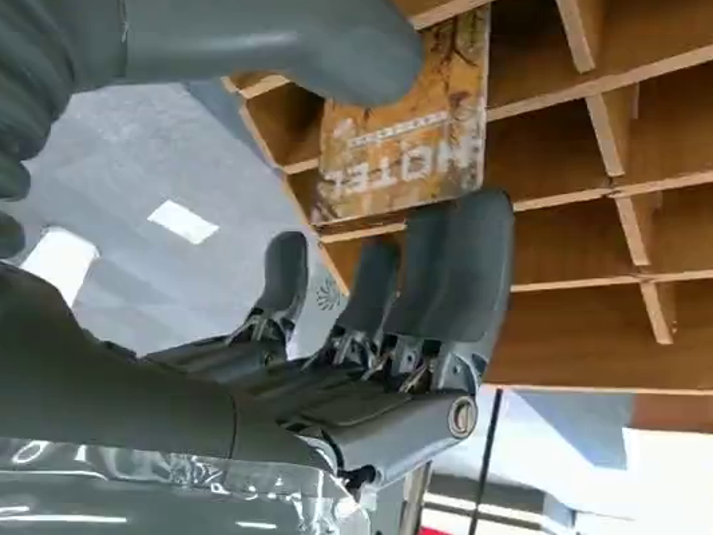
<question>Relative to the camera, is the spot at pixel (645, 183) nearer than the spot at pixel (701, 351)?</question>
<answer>Yes.</answer>
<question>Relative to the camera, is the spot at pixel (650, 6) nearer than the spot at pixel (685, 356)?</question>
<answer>Yes.</answer>
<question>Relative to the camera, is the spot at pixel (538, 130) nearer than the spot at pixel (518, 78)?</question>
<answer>No.</answer>
